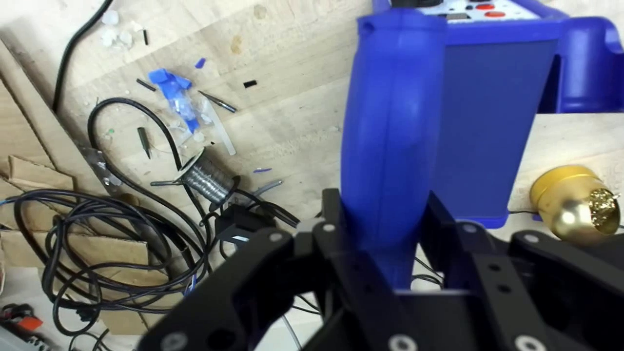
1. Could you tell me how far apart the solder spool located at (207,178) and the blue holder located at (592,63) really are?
350 mm
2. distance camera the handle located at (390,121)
126 mm
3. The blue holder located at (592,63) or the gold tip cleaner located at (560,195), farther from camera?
The gold tip cleaner
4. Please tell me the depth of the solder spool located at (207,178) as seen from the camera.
406 mm
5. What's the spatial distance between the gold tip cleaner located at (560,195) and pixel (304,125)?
280 mm
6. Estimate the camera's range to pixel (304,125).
395 mm
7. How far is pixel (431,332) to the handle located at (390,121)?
70 mm
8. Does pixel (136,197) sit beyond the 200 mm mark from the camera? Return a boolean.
True
